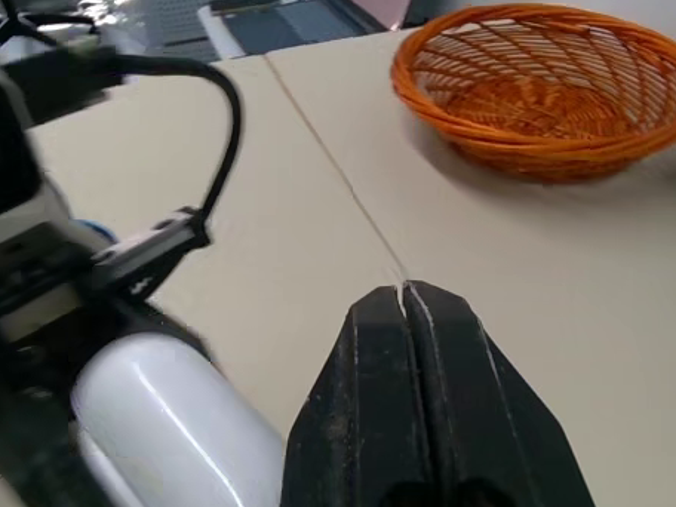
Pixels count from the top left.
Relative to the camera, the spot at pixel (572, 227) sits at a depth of 19.4 inches.
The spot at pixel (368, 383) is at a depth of 2.6 inches.
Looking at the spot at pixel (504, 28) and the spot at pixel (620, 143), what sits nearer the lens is the spot at pixel (620, 143).
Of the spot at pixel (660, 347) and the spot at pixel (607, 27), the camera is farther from the spot at pixel (607, 27).
